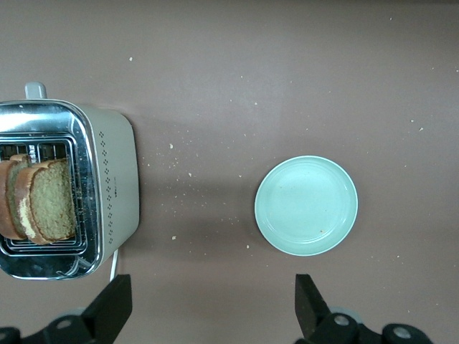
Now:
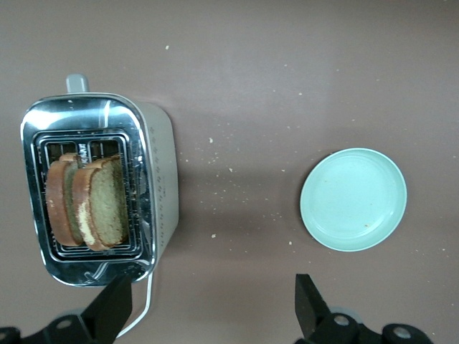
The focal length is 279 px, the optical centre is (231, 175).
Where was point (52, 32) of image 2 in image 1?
[24, 43]
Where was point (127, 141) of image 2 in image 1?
[74, 144]
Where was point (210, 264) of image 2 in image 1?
[171, 265]
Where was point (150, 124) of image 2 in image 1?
[100, 129]
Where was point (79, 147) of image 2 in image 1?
[29, 149]
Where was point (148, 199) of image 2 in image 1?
[92, 198]
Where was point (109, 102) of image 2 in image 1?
[57, 108]
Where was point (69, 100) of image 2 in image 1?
[20, 105]
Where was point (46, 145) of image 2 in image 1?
[1, 146]
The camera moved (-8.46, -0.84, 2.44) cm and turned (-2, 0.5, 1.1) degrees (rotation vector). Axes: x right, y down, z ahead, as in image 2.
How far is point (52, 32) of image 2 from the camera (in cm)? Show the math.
In image 1: (24, 43)
Lens distortion: small
Without the rotation = (24, 43) rotated by (2, -0.5, -1.1) degrees = (14, 34)
Shift in x = 14 - 52 = -38 px
Pixels from centre = 14 - 231 = -217 px
Depth = (focal length * move right - pixels from centre * move ahead) / shift = (279 * (-8.46) - (-217) * 2.44) / (-38) = (-2360.34 - (-529.48)) / (-38) = -1830.86 / (-38) = 48.2 cm
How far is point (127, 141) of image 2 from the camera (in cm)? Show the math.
In image 1: (74, 144)
Lens distortion: small
Without the rotation = (74, 144) rotated by (2, -0.5, -1.1) degrees = (69, 137)
Shift in x = 69 - 127 = -58 px
Pixels from centre = 69 - 231 = -162 px
Depth = (focal length * move right - pixels from centre * move ahead) / shift = (279 * (-8.46) - (-162) * 2.44) / (-58) = (-2360.34 - (-395.28)) / (-58) = -1965.06 / (-58) = 33.9 cm
